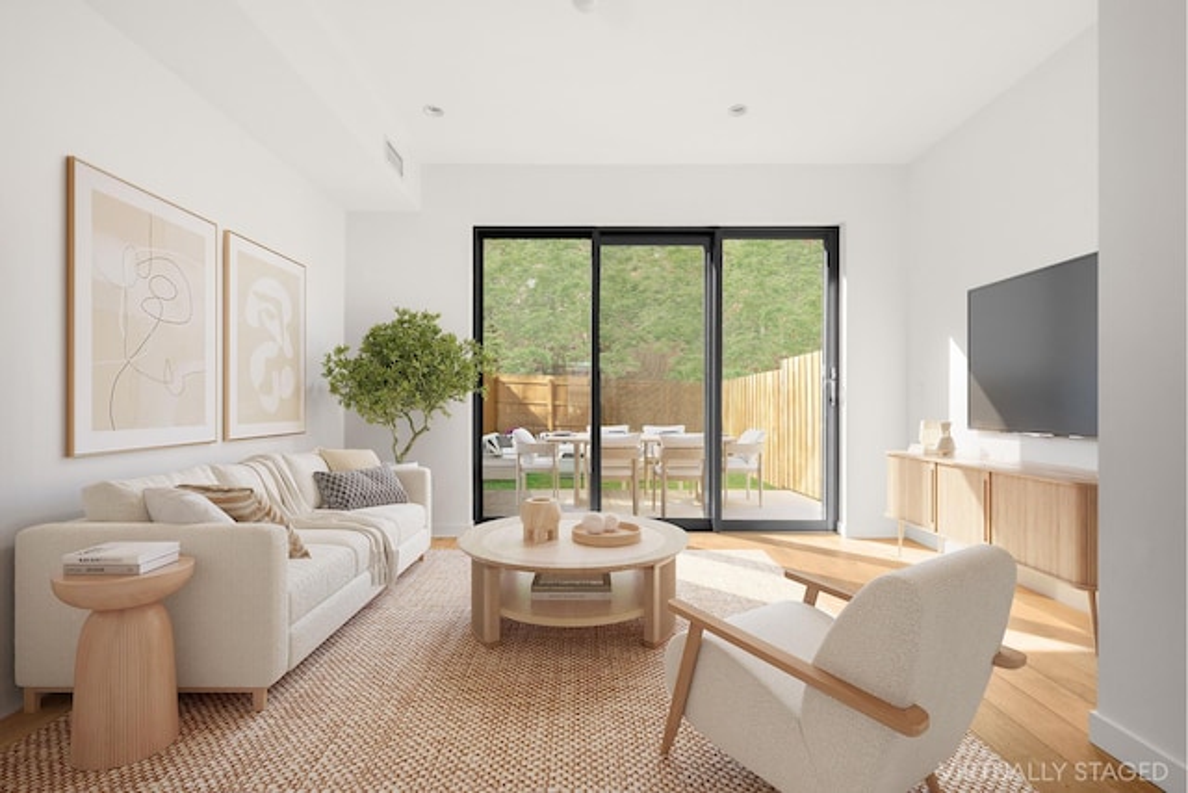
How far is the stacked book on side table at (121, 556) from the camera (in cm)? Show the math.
Opposite edges: (62, 558), (180, 557)
Actual size ≈ 35.7 cm
Apparent size = √((180 − 62)² + (558 − 557)²) = 118 px
Focal length ≈ 610 px
Distance from the camera = focal length × actual size / apparent size = 610 × 35.7 / 118 = 184.6 cm
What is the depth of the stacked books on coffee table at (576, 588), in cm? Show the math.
Opposite edges: (530, 587), (612, 587)
Actual size ≈ 38.1 cm
Apparent size = 612 − 530 = 82 px
Distance from the camera = focal length × actual size / apparent size = 610 × 38.1 / 82 = 283.4 cm
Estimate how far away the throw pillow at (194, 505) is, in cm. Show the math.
Opposite edges: (148, 517), (231, 518)
Actual size ≈ 30.5 cm
Apparent size = √((231 − 148)² + (518 − 517)²) = 83 px
Distance from the camera = focal length × actual size / apparent size = 610 × 30.5 / 83 = 224.2 cm
